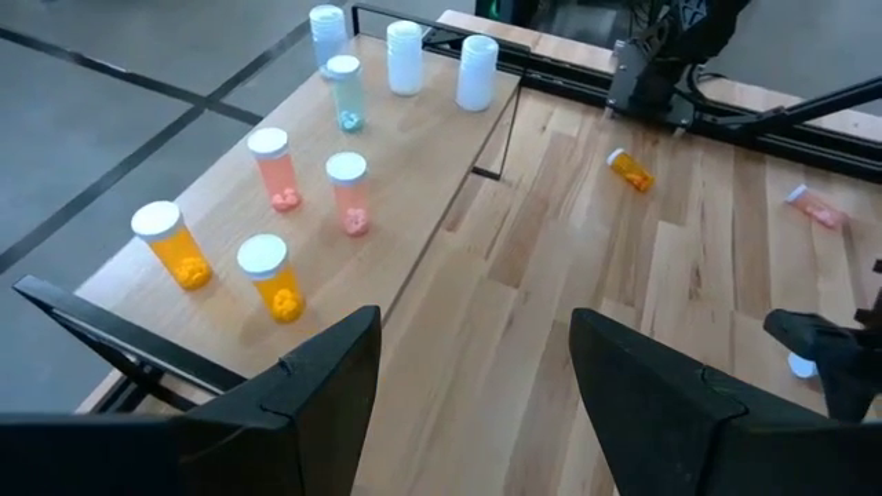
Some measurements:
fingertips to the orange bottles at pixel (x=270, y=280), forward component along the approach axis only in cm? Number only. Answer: 13.4
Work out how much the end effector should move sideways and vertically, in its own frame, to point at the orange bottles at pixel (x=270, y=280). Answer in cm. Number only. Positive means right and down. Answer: [-10.8, 4.6]
